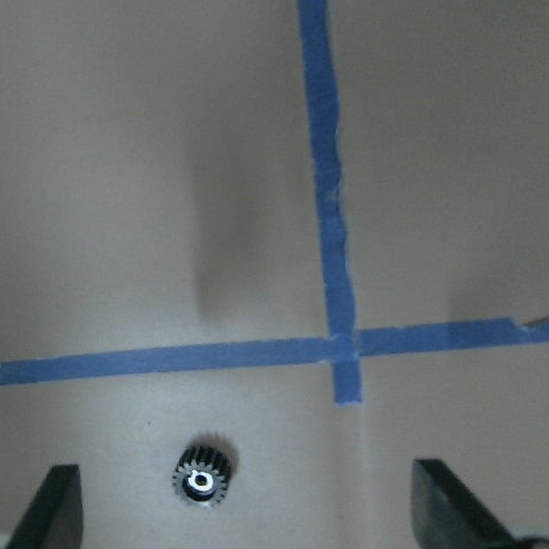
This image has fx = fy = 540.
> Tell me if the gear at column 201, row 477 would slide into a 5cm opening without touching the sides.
Yes
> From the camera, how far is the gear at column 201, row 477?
I'd say 21.0cm.
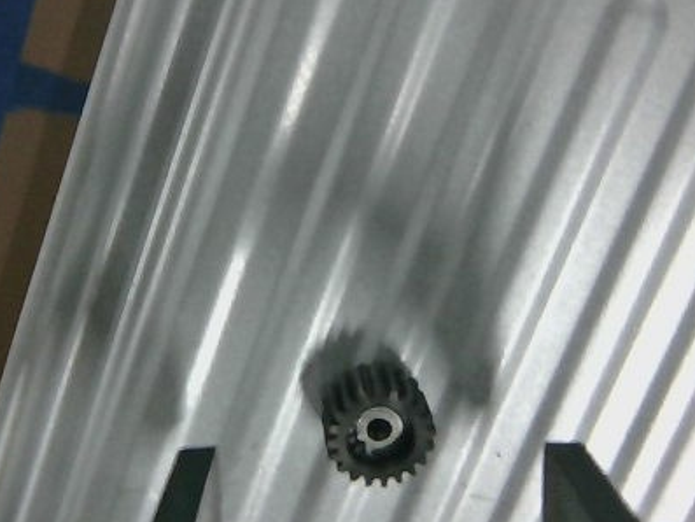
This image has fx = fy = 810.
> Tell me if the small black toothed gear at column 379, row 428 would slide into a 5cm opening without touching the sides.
Yes
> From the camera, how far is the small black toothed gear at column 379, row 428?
I'd say 16.0cm.
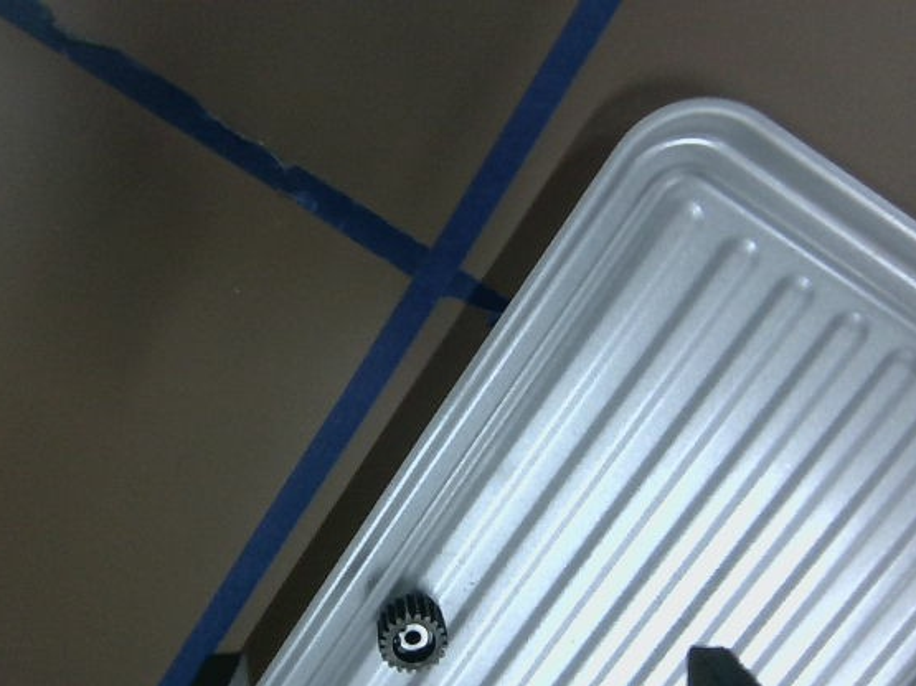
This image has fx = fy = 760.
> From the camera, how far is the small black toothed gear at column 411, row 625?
I'd say 23.6cm.
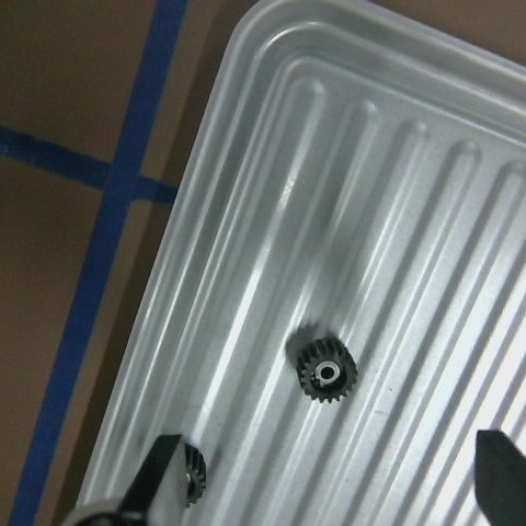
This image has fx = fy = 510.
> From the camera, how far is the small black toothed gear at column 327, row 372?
I'd say 18.8cm.
